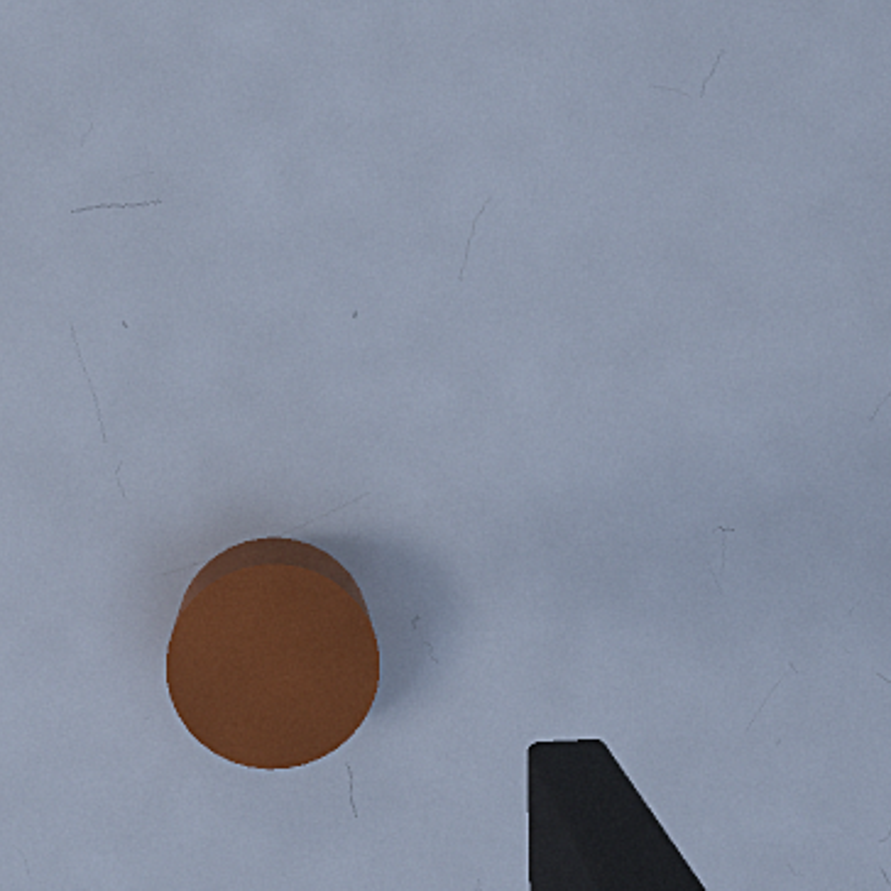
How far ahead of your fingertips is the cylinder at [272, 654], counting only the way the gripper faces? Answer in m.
approximately 0.089m

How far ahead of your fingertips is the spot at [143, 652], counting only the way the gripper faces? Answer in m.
approximately 0.111m

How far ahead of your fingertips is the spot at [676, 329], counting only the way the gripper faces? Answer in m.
approximately 0.114m

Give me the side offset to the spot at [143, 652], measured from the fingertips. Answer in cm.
left: 2.9cm

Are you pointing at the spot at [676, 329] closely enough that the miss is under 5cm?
no

